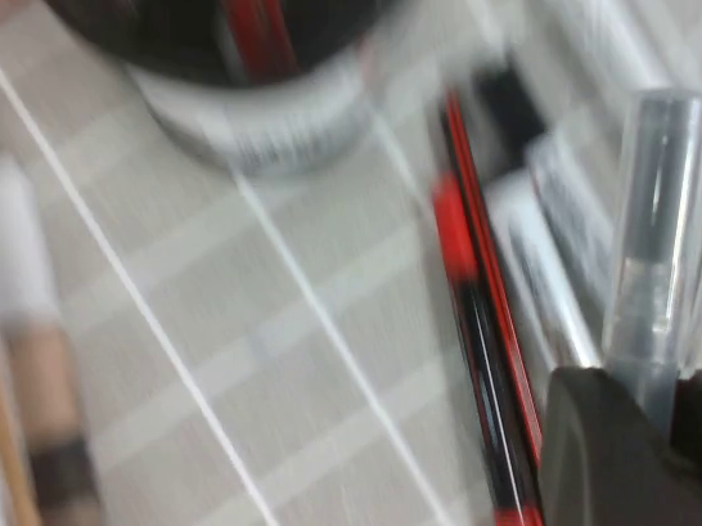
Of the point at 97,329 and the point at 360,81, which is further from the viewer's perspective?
the point at 97,329

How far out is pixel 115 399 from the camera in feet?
0.85

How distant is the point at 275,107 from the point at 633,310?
0.369 ft

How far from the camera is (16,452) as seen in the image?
24.2 centimetres

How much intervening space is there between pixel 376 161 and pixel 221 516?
0.427ft

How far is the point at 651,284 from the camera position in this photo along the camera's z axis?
11.0 centimetres

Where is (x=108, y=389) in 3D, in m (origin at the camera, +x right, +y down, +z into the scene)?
(-0.081, 0.042, 0.260)

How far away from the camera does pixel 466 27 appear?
0.884ft

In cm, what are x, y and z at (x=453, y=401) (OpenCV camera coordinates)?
(3.5, 4.7, 26.4)

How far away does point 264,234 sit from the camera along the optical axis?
0.871ft

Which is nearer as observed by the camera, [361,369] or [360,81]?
[360,81]

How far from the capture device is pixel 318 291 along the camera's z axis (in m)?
0.27

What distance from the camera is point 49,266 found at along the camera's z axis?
0.26 meters

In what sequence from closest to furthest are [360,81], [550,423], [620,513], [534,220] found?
1. [620,513]
2. [550,423]
3. [360,81]
4. [534,220]

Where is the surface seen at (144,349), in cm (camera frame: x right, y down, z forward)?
(-7.0, 2.9, 26.2)

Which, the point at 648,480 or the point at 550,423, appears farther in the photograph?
the point at 550,423

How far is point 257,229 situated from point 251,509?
0.308ft

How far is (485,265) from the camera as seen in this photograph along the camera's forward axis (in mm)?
259

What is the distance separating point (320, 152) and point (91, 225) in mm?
83

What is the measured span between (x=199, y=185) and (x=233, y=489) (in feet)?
0.34

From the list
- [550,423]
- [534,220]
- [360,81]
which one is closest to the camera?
[550,423]

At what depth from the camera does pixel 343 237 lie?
266mm

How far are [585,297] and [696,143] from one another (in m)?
0.16
